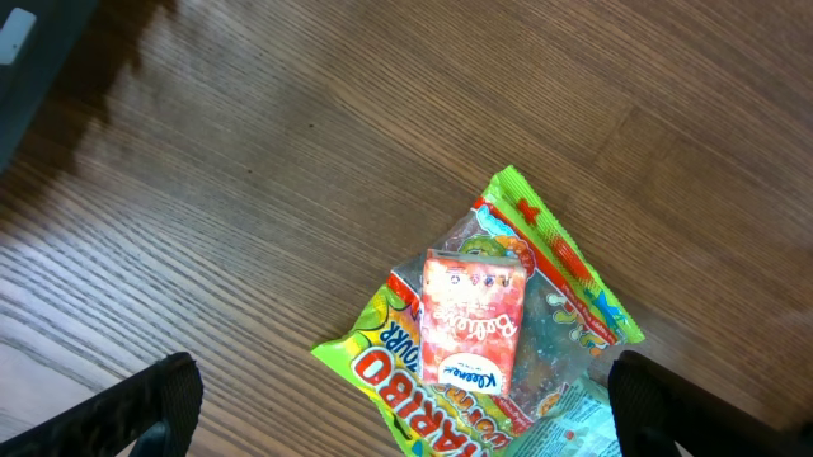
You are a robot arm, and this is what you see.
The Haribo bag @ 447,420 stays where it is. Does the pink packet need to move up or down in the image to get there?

Down.

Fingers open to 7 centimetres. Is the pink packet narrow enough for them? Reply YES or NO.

YES.

